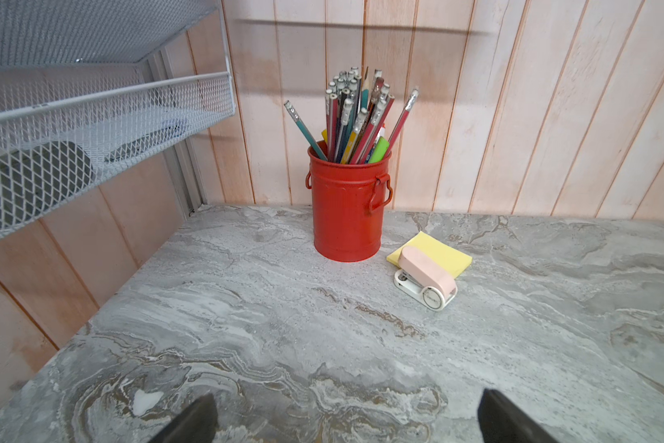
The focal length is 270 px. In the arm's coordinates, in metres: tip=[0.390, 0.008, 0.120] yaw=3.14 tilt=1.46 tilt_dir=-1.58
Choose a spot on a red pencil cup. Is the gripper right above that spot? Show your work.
Red pencil cup: at (348, 211)
Where the gripper would land: below the image
Gap right in the image ≈ 0.001 m
Gap up in the image ≈ 0.217 m
Image right, in the arm's axes = (cos(yaw), sin(yaw)) = (cos(3.14), sin(3.14)) = (-1.000, 0.002)
Image up, in the arm's axes = (-sin(yaw), cos(yaw)) = (-0.002, -1.000)
Move = gap right * image right + gap up * image up = 0.001 * (-1.000, 0.002) + 0.217 * (-0.002, -1.000) = (-0.001, -0.217) m
New position = tip + move = (0.390, 0.008) + (-0.001, -0.217) = (0.389, -0.209) m
Length of the move = sqrt((-0.001)^2 + (-0.217)^2) = 0.217 m
Lined up (within 0.02 m)? 0.217 >= 0.02, so no
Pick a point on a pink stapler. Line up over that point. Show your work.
Pink stapler: at (427, 278)
Where the gripper would land: below the image
Gap right in the image ≈ 0.079 m
Gap up in the image ≈ 0.158 m
Image right, in the arm's axes = (cos(yaw), sin(yaw)) = (cos(3.14), sin(3.14)) = (-1.000, 0.002)
Image up, in the arm's axes = (-sin(yaw), cos(yaw)) = (-0.002, -1.000)
Move = gap right * image right + gap up * image up = 0.079 * (-1.000, 0.002) + 0.158 * (-0.002, -1.000) = (-0.079, -0.158) m
New position = tip + move = (0.390, 0.008) + (-0.079, -0.158) = (0.311, -0.150) m
Length of the move = sqrt((-0.079)^2 + (-0.158)^2) = 0.177 m
Lined up to begin with (within 0.02 m)? 0.177 >= 0.02, so no
